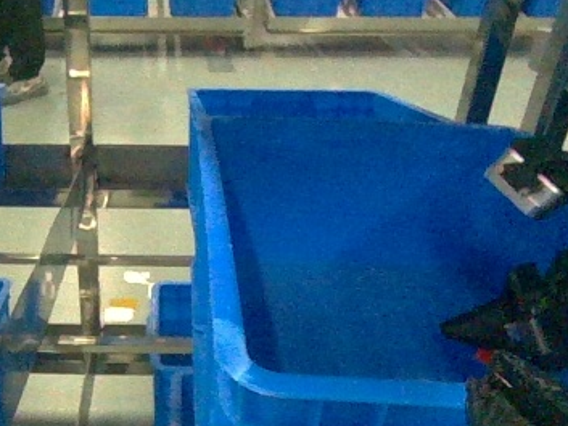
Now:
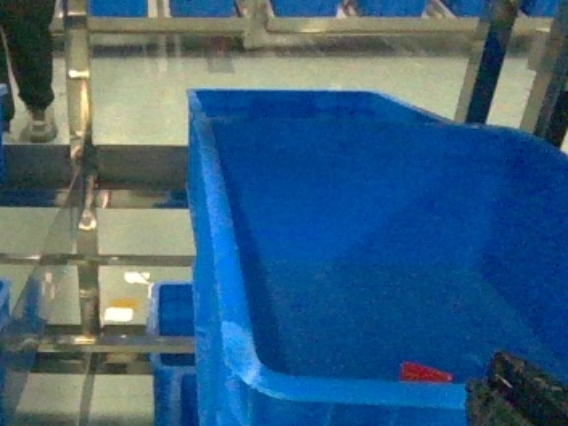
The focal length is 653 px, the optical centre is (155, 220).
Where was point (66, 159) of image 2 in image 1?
[67, 159]
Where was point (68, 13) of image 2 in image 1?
[68, 12]
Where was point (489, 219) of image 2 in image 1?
[490, 219]
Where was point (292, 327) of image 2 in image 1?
[292, 327]
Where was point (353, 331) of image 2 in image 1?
[353, 332]
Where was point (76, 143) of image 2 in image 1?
[76, 143]
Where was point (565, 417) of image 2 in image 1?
on the gripper
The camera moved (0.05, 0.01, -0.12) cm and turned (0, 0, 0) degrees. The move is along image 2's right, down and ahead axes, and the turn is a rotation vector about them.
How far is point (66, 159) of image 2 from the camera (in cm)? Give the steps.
Match in image 1: (67, 159)
Lens distortion: small
Without the rotation = (67, 159) rotated by (0, 0, 0) degrees = (67, 159)
Parallax in x = 67 - 66 = 1 px, too small to triangulate
Estimated depth ≈ 112.1 cm
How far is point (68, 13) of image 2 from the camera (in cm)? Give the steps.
Match in image 1: (68, 12)
Lens distortion: small
Without the rotation = (68, 12) rotated by (0, 0, 0) degrees = (68, 12)
Parallax in y = 12 - 13 = -1 px, too small to triangulate
Estimated depth ≈ 100.7 cm
